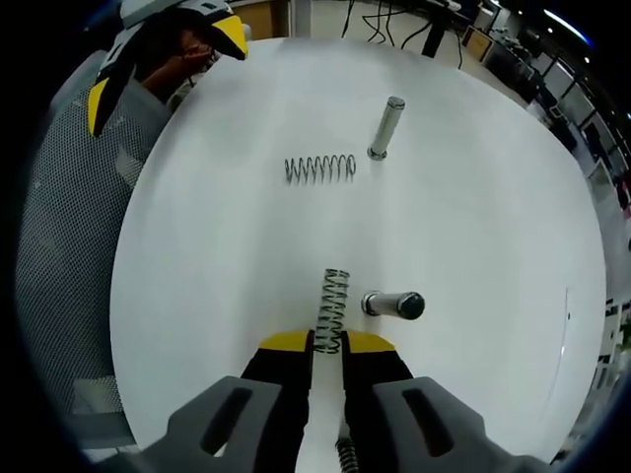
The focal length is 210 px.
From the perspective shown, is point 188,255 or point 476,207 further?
point 476,207

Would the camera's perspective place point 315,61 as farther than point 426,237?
Yes

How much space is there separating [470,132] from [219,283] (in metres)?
0.309

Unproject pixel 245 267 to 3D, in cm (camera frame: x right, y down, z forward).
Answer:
(-5.2, 1.8, 13.3)

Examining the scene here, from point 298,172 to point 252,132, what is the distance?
0.067 m

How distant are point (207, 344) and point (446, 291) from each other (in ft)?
0.576

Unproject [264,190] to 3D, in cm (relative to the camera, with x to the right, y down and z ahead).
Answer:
(-4.4, -3.8, 14.9)

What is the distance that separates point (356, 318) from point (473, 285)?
10.2 cm

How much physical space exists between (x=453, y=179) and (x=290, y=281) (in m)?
0.167

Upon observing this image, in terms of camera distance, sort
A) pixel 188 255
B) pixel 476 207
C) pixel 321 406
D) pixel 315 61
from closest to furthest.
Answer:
pixel 321 406 → pixel 188 255 → pixel 476 207 → pixel 315 61

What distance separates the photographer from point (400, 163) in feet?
0.531

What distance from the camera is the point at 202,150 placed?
0.524ft

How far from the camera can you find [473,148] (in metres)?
0.178

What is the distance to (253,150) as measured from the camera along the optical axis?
16.0 centimetres

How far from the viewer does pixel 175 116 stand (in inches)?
6.98

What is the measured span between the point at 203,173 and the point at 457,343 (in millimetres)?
249

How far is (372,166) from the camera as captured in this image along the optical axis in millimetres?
159

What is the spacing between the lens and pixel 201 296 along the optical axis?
12.5 cm

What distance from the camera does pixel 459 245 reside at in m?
0.143

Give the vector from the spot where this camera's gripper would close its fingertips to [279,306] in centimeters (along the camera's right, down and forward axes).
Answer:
(-3.2, -2.0, 0.1)

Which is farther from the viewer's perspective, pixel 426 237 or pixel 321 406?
pixel 426 237

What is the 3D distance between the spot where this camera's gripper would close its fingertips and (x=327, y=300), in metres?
0.025

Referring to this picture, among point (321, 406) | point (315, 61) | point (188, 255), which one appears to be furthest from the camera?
point (315, 61)

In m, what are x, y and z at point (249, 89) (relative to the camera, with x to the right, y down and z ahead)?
(-0.087, -0.180, 0.188)

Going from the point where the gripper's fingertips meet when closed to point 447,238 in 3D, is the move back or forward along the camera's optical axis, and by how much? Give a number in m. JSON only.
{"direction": "forward", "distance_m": 0.019}

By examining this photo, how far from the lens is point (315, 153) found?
0.160 metres

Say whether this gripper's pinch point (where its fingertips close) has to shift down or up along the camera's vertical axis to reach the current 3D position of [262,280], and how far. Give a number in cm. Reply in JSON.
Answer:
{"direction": "up", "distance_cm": 3.6}
